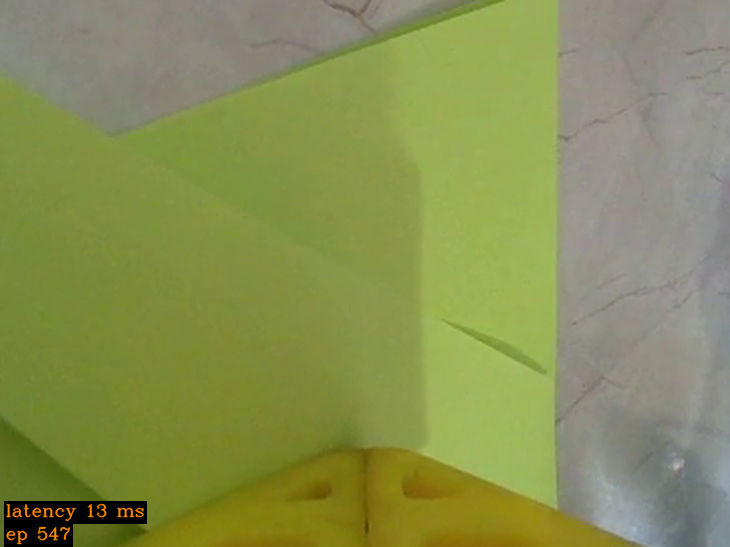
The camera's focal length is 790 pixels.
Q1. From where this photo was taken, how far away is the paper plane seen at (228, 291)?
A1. 2.9 inches

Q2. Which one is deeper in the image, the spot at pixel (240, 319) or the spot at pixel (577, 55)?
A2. the spot at pixel (577, 55)

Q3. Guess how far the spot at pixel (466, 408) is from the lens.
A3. 4.4 inches

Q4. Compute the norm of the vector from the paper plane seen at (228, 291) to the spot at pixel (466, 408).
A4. 1.9 inches

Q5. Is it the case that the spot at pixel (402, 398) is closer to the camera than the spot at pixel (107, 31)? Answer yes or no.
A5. no

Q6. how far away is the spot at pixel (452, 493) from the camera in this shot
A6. 3.2 inches

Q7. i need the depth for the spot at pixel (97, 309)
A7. 2.5 inches

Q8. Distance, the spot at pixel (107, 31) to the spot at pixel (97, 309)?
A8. 0.9 inches

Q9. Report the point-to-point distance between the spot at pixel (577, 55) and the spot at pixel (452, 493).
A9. 2.3 inches

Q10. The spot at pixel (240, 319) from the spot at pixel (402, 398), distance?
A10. 1.2 inches

